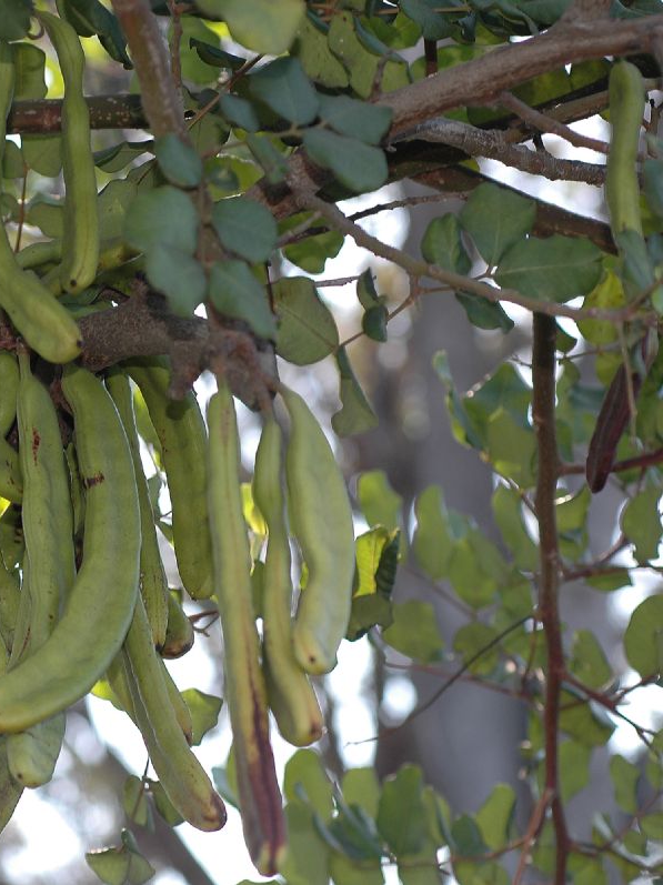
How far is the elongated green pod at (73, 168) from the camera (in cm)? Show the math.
Edge pixels: (62, 19), (82, 292)
Actual span ≈ 11.7 cm
Span in pixels = sqrt((82 - 62)^2 + (292 - 19)^2) = 274 px
Focal length ≈ 3850 px
Depth = focal length * actual span / span in pixels = 3850 * 11.7 / 274 = 164.4 cm
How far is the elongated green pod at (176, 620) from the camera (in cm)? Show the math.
Edge pixels: (177, 592), (168, 659)
Actual span ≈ 3.1 cm
Span in pixels = sqrt((177 - 168)^2 + (659 - 592)^2) = 68 px
Depth = focal length * actual span / span in pixels = 3850 * 3.1 / 68 = 175.5 cm
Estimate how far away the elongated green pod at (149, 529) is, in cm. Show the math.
Edge pixels: (118, 371), (163, 647)
Actual span ≈ 12.2 cm
Span in pixels = sqrt((163 - 118)^2 + (647 - 371)^2) = 280 px
Depth = focal length * actual span / span in pixels = 3850 * 12.2 / 280 = 167.8 cm
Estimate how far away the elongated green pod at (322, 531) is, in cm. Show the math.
Edge pixels: (306, 402), (322, 675)
Actual span ≈ 10.7 cm
Span in pixels = sqrt((322 - 306)^2 + (675 - 402)^2) = 273 px
Depth = focal length * actual span / span in pixels = 3850 * 10.7 / 273 = 150.9 cm
